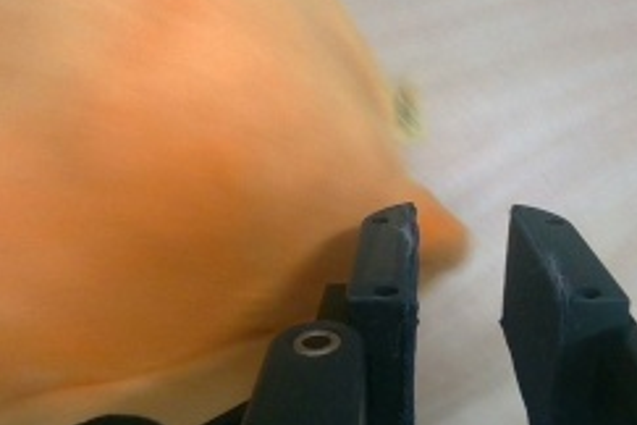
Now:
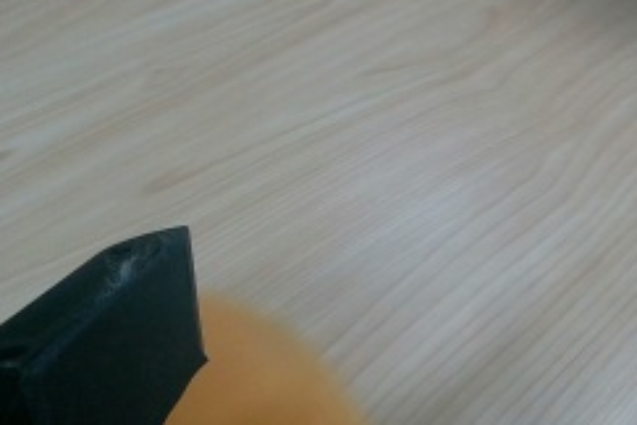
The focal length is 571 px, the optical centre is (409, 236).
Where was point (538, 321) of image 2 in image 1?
out of view
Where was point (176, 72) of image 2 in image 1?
out of view
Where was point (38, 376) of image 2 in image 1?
on the gripper
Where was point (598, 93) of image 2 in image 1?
out of view
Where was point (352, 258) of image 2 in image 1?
[585, 76]
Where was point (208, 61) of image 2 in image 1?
out of view
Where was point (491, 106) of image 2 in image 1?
out of view
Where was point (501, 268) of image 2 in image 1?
out of view
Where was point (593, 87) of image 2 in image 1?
out of view
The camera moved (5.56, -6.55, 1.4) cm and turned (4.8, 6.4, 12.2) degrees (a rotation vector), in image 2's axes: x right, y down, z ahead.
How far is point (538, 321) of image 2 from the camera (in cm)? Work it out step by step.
Same point in image 1: out of view, so can't triangulate
Depth by eye ~ 22.4 cm
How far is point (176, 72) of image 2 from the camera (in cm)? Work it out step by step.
Same point in image 1: out of view, so can't triangulate
Depth by eye ~ 27.8 cm
